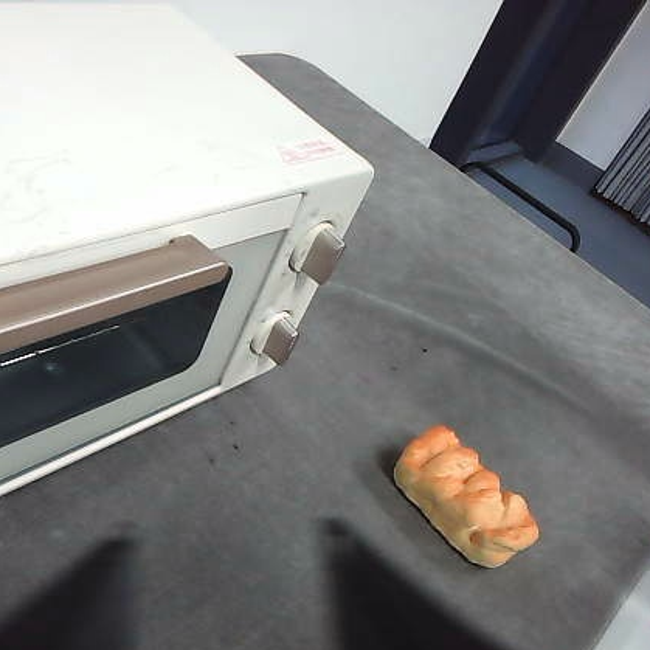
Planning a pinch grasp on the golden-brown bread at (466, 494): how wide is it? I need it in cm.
6.0 centimetres
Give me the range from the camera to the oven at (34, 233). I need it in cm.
28.3 centimetres
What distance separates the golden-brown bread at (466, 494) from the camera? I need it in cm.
49.9 centimetres
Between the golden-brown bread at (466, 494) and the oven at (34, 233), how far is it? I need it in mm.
356 millimetres
